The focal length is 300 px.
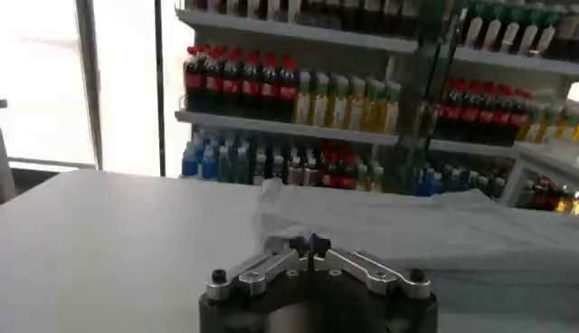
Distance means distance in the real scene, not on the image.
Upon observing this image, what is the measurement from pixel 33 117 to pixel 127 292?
7.096 feet

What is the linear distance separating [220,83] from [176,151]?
79.9 centimetres

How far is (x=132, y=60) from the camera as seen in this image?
1.68 metres

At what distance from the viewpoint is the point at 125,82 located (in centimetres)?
172.7

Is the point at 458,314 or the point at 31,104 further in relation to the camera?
the point at 31,104

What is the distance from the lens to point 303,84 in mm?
1148

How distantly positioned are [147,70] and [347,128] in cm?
123.7

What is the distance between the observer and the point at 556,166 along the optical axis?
36.06 inches

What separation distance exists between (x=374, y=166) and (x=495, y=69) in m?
0.82

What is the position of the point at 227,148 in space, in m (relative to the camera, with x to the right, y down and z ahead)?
(-0.253, -0.087, 1.203)

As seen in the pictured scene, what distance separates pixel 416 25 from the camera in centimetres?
113.0

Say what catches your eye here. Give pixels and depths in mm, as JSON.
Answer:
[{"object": "T-shirt", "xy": [425, 236], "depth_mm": 377}]

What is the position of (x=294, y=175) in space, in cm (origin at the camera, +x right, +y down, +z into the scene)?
(1.7, 1.9, 123.8)

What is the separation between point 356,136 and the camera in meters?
1.18

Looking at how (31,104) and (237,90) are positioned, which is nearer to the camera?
(237,90)

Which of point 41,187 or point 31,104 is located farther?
point 31,104

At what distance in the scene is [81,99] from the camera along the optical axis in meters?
1.76

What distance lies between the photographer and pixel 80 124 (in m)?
1.82
